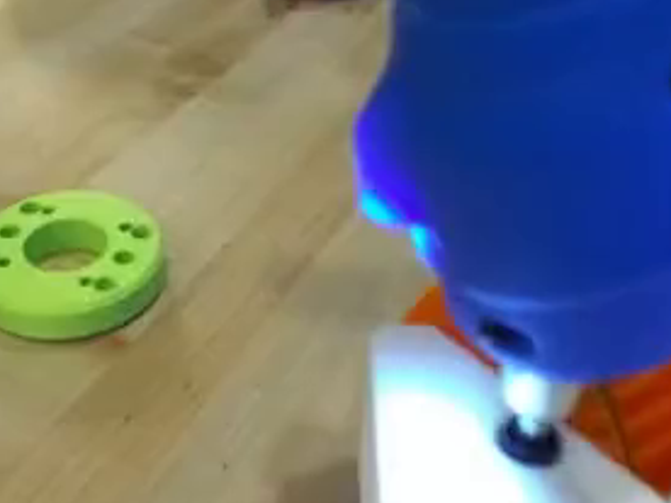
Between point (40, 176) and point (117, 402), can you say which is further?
point (40, 176)

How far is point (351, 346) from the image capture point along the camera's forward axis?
395 mm

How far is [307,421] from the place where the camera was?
1.183 ft

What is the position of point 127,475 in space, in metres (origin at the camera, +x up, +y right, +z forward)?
(-0.084, -0.078, 0.335)

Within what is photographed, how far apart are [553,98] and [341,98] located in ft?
1.61

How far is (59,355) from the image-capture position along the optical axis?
1.243 ft

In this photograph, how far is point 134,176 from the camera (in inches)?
19.08

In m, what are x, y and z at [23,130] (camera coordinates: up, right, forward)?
(0.071, -0.181, 0.512)

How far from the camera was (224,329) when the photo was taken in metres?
0.40

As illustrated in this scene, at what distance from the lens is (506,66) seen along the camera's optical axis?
0.277 feet

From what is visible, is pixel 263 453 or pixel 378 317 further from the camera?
pixel 378 317

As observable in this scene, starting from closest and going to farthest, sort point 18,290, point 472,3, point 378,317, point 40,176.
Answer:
1. point 472,3
2. point 18,290
3. point 378,317
4. point 40,176

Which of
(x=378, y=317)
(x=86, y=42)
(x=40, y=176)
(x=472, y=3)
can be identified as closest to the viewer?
(x=472, y=3)

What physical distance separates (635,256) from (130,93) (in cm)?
49.6

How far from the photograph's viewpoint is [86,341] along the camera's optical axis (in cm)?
38.6

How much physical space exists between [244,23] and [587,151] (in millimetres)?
588

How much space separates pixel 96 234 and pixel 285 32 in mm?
274

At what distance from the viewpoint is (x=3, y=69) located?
56.6cm

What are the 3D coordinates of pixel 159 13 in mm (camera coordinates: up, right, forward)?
(175, -130, 645)

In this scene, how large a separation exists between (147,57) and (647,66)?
0.55m

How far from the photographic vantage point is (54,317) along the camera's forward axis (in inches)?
14.67

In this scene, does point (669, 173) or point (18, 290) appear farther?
point (18, 290)

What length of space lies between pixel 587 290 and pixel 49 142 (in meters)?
0.46
